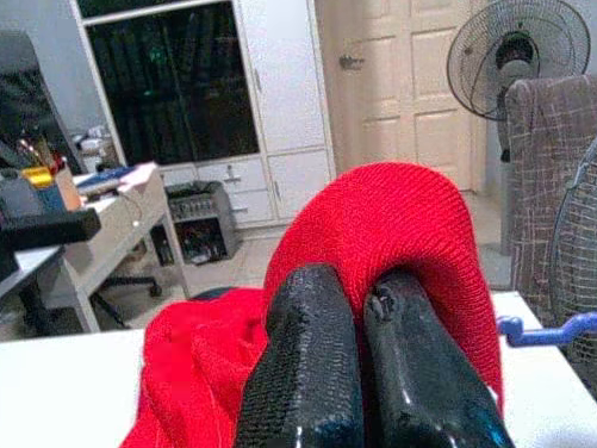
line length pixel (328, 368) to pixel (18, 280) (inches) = 36
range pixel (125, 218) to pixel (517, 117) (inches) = 36
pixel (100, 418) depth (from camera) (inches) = 18
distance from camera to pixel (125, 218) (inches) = 48
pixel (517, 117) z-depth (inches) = 33
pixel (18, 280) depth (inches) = 33
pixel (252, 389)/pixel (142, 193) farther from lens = pixel (142, 193)
